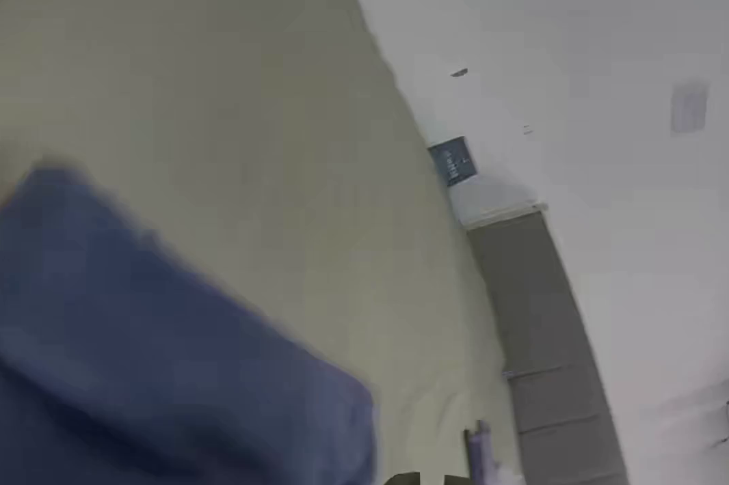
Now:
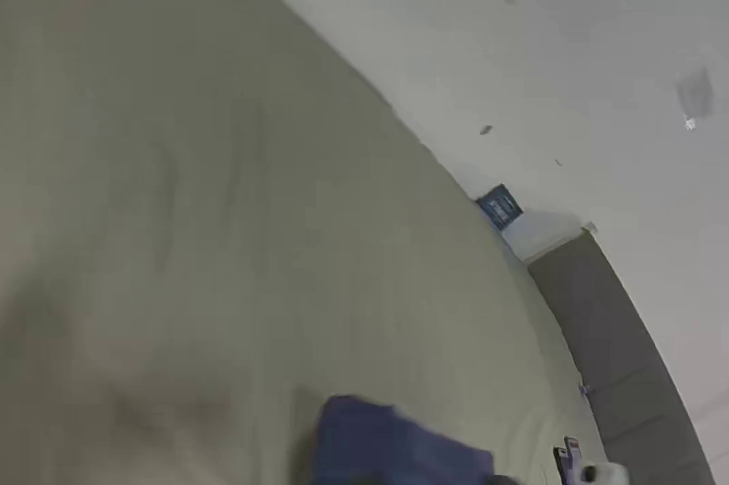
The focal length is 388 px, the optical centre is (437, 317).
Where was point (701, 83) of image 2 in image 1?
[698, 94]
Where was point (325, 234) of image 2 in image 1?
[214, 37]
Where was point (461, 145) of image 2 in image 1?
[430, 82]
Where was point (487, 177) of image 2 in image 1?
[446, 126]
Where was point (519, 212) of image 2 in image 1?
[472, 173]
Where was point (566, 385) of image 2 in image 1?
[487, 363]
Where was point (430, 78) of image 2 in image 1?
out of view
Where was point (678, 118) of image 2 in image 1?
[664, 121]
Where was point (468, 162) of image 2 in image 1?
[431, 101]
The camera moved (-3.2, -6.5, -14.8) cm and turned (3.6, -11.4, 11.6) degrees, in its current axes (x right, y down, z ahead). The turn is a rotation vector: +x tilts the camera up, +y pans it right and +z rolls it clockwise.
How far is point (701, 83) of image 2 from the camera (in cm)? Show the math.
In image 1: (698, 94)
Lens distortion: too large to triangulate
Estimated depth: about 105.8 cm
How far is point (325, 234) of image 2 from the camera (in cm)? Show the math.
In image 1: (214, 37)
Lens distortion: too large to triangulate
Estimated depth: about 38.2 cm
